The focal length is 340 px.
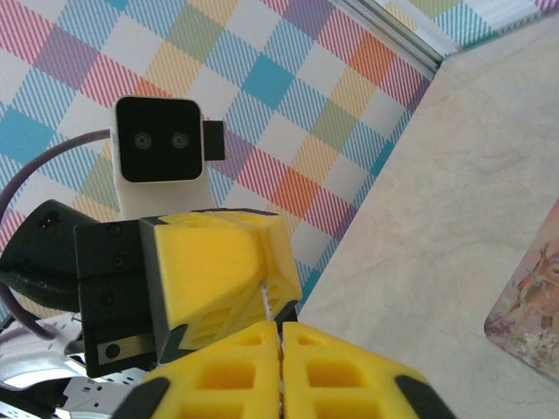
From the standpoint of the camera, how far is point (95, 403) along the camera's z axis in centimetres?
42.0

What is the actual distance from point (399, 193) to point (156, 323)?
0.57 meters

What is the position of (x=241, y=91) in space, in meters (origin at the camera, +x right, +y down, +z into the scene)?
(-0.071, -0.251, 0.720)

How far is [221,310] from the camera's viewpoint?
0.11m

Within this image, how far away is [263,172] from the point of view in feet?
2.47

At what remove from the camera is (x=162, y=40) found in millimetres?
677

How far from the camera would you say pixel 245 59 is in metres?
0.71

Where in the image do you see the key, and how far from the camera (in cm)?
(264,299), 10.8 cm

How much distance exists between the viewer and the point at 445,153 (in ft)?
1.84

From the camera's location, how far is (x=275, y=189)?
2.504 feet

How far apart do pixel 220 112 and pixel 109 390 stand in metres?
0.53

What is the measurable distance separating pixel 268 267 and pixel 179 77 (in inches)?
26.92

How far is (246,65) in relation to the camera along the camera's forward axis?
716 millimetres

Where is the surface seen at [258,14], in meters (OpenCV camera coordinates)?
(-0.036, -0.408, 0.708)

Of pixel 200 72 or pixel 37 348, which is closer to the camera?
pixel 37 348

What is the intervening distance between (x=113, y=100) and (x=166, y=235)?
0.67m

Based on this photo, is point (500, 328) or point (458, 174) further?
point (458, 174)
